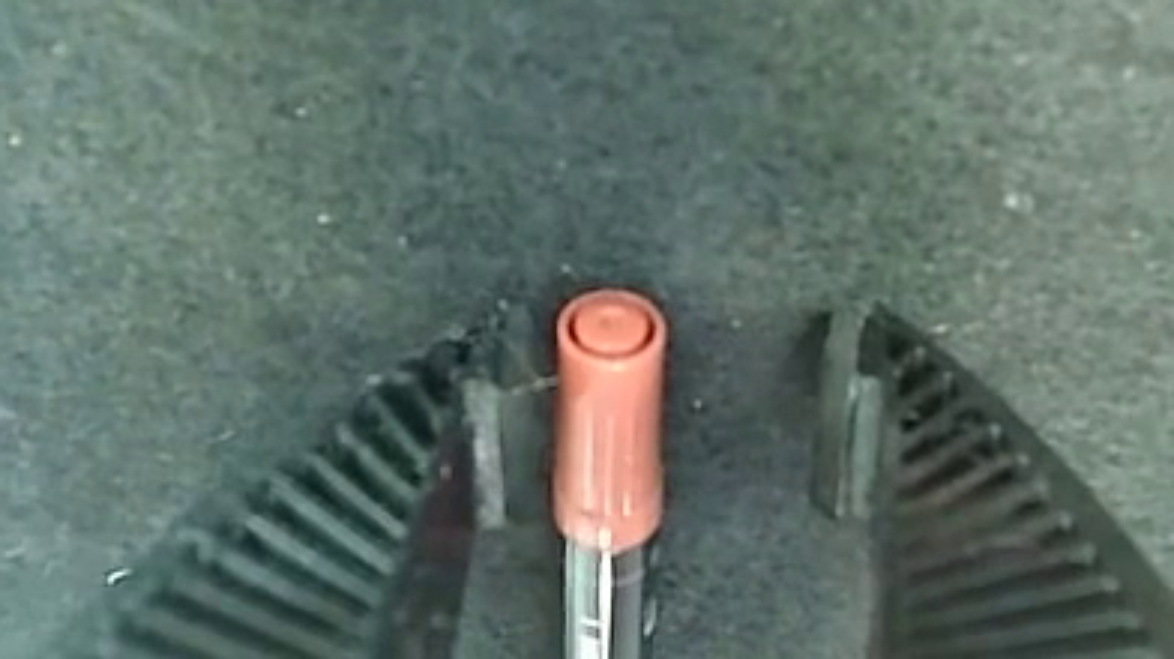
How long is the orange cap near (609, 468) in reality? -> 24 millimetres.
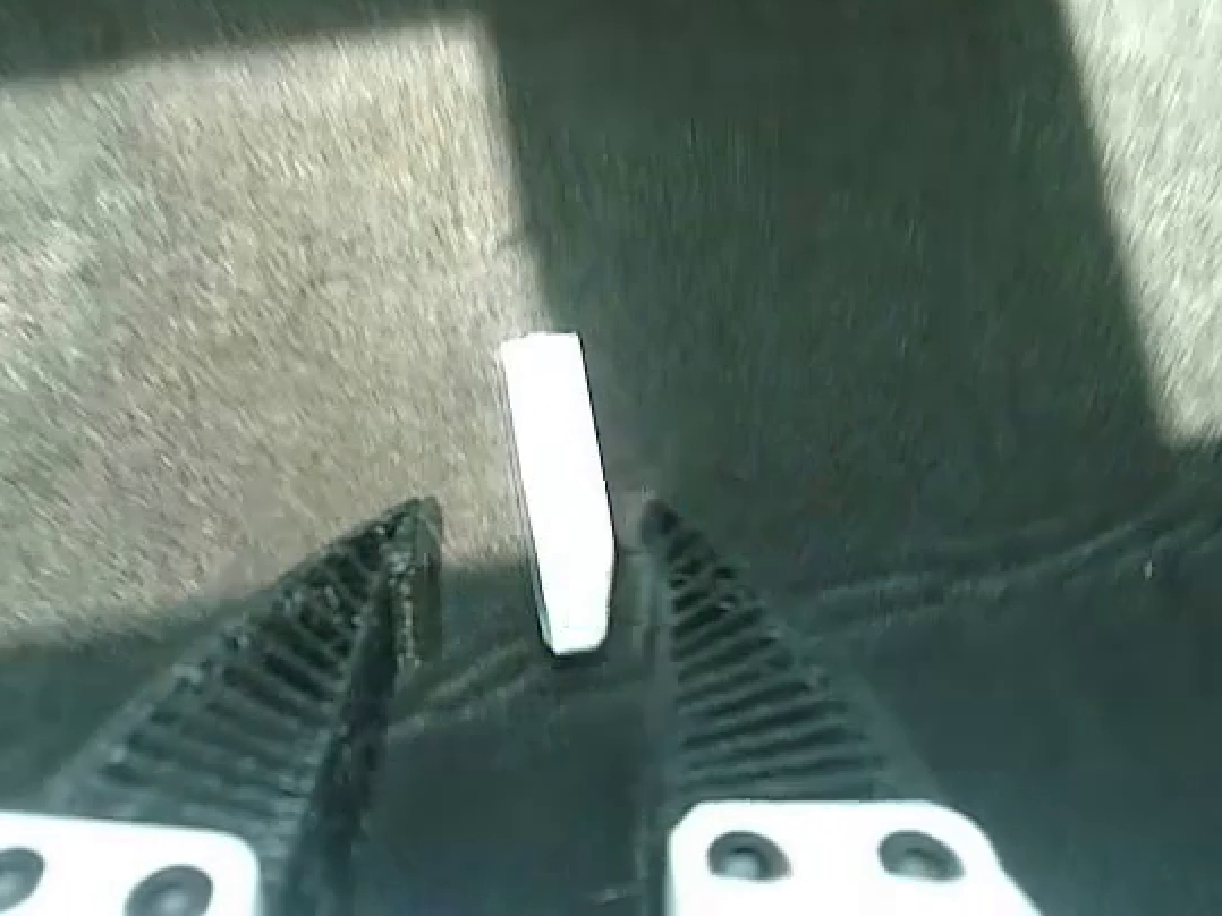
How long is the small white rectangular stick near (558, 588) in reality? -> 71 millimetres.
